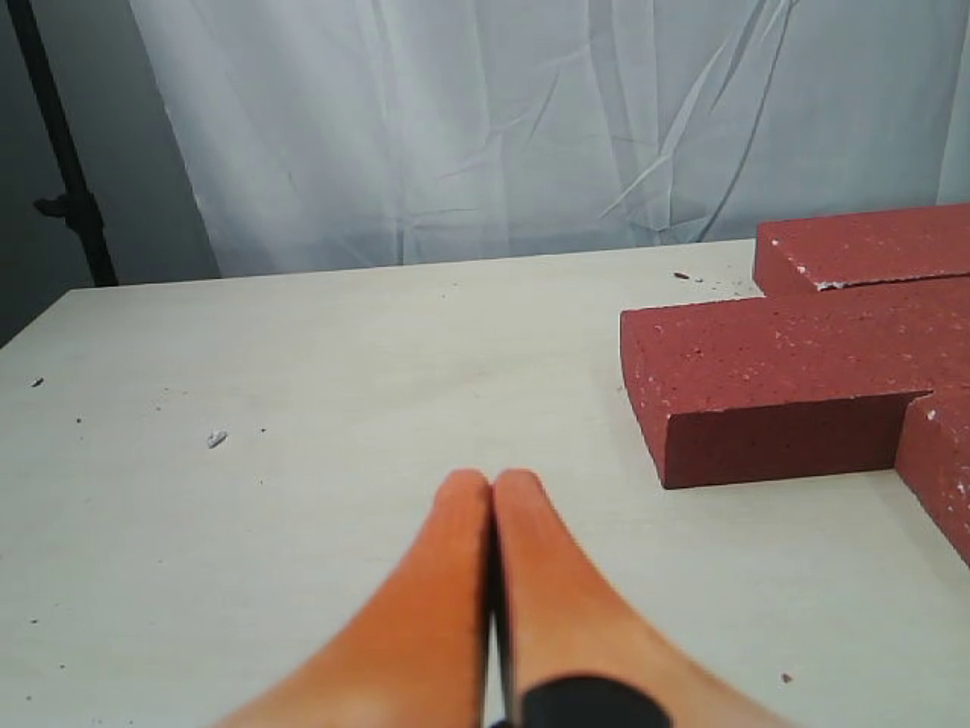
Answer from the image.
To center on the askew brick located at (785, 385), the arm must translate right.
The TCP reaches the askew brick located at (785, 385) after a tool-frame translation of 15.6 cm to the right, 9.2 cm down and 25.4 cm forward.
